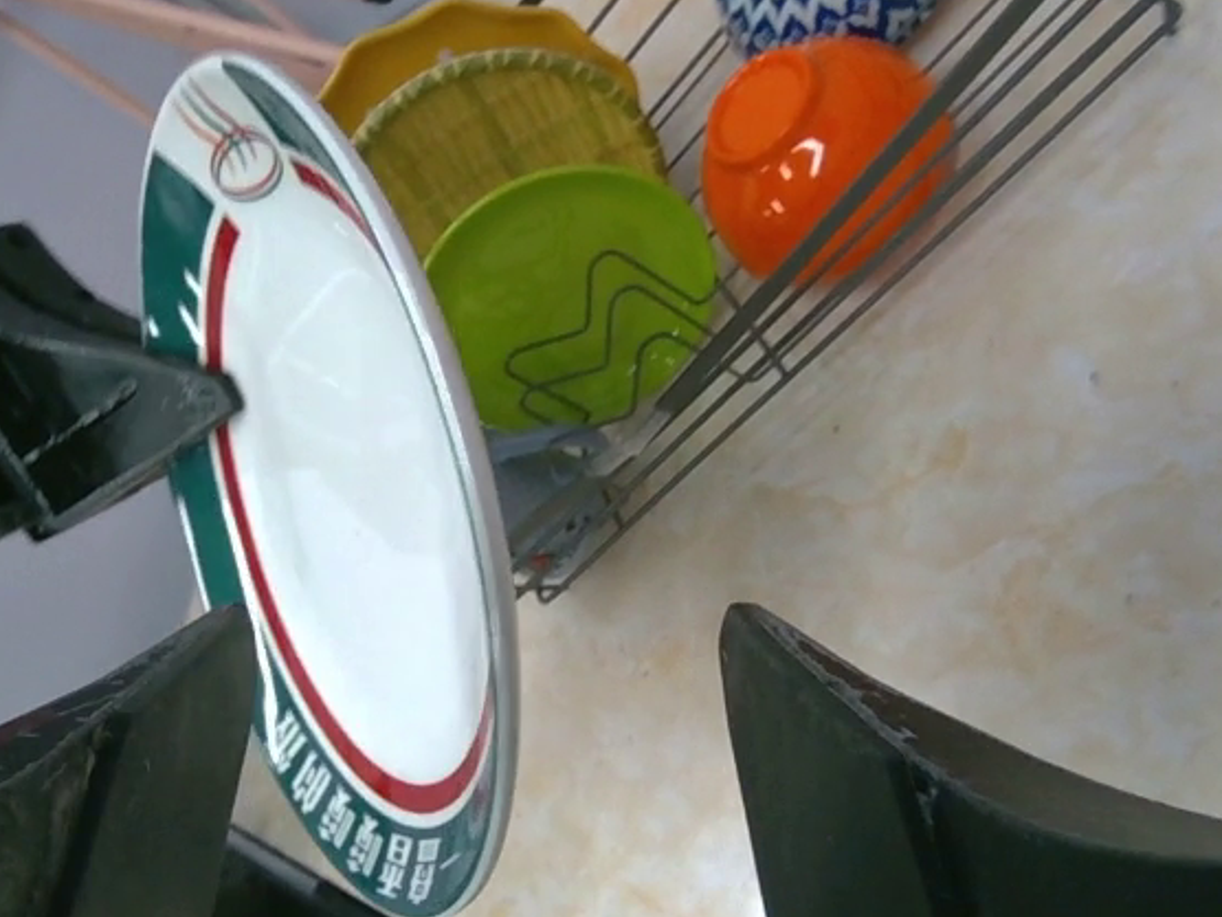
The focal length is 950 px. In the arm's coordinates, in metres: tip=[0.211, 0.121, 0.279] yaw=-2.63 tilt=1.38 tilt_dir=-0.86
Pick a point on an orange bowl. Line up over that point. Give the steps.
Orange bowl: pixel (820, 97)
Spot straight below the gripper: (489, 619)
Gap right in the image ≈ -0.009 m, ignoring height (the point only appears right of the landing spot because of the viewpoint)
Gap up in the image ≈ 0.255 m
Image right, in the arm's axes = (cos(yaw), sin(yaw)) = (cos(-2.63), sin(-2.63)) = (-0.872, -0.490)
Image up, in the arm's axes = (-sin(yaw), cos(yaw)) = (0.490, -0.872)
Move = gap right · image right + gap up · image up = -0.009 · (-0.872, -0.490) + 0.255 · (0.490, -0.872) = (0.133, -0.218) m
Target = tip + move = (0.211, 0.121) + (0.133, -0.218) = (0.344, -0.097) m
Distance to move = √(0.133² + (-0.218)²) = 0.255 m
Lined up to begin with (within 0.02 m)? 0.255 ≥ 0.02, so no
